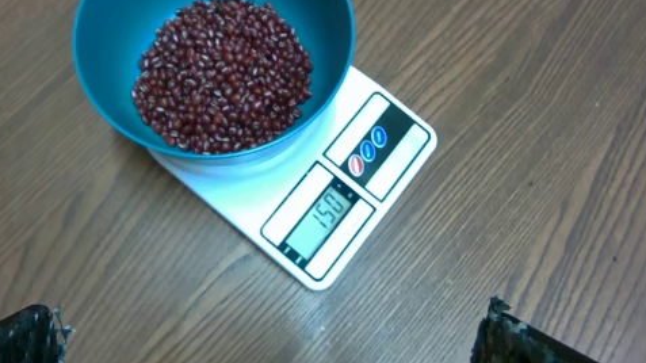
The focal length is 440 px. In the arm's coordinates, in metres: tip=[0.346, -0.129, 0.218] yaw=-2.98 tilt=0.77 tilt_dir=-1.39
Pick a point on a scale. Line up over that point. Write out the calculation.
Scale: pixel (232, 193)
Where the gripper would land: (277, 323)
Offset right in the picture ≈ -0.032 m
Offset up in the picture ≈ 0.087 m
Picture right, in the arm's axes = (cos(yaw), sin(yaw)) = (cos(-2.98), sin(-2.98)) = (-0.987, -0.161)
Picture up, in the arm's axes = (-sin(yaw), cos(yaw)) = (0.161, -0.987)
Move = offset right · picture right + offset up · picture up = -0.032 · (-0.987, -0.161) + 0.087 · (0.161, -0.987) = (0.046, -0.081) m
New position = tip + move = (0.346, -0.129) + (0.046, -0.081) = (0.392, -0.210) m
Distance to move = √(0.046² + (-0.081)²) = 0.093 m
Lined up to begin with (within 0.02 m)? 0.093 ≥ 0.02, so no
